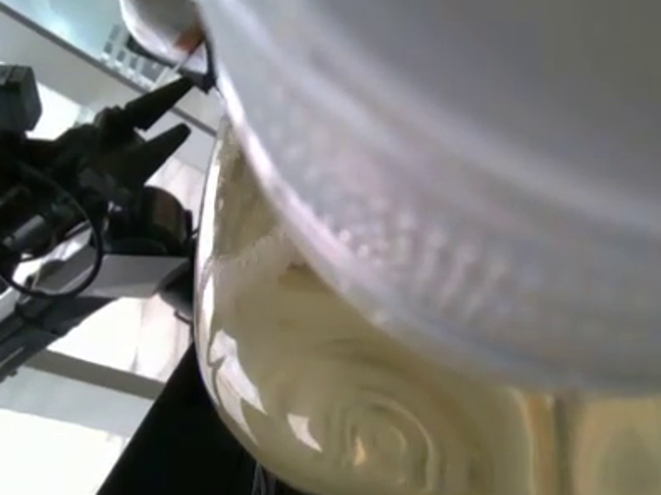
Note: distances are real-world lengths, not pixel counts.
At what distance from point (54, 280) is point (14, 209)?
0.069 meters

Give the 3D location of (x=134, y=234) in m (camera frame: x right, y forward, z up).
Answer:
(-0.172, 0.503, 0.011)

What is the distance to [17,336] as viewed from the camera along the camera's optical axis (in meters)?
0.557

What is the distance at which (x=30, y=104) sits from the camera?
1.570 feet

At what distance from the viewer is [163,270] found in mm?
529

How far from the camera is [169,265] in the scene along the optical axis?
1.737 ft

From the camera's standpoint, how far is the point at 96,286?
506 millimetres

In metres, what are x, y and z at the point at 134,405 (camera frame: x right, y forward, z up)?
(-0.630, 1.812, -0.515)

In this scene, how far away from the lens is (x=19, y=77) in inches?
18.38

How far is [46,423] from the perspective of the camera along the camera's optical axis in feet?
5.476

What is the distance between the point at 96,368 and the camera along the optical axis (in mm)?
1783

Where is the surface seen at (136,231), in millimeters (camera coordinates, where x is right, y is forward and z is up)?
(-171, 503, 14)

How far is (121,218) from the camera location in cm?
49.2
